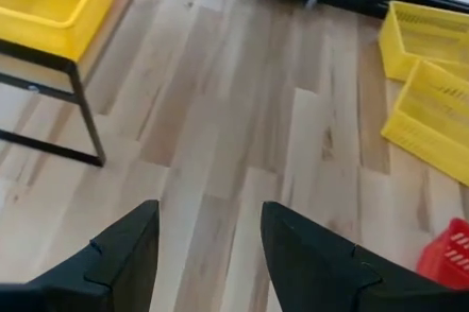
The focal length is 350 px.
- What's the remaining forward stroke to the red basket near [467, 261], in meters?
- 0.208 m
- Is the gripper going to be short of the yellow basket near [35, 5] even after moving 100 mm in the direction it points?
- Yep
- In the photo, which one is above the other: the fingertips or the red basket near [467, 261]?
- The fingertips
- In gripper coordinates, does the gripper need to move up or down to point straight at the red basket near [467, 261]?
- Down
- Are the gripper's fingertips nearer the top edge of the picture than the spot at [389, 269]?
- Yep
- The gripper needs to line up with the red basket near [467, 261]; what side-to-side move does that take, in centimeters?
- Right 29.0 cm
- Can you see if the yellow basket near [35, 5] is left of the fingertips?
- Yep
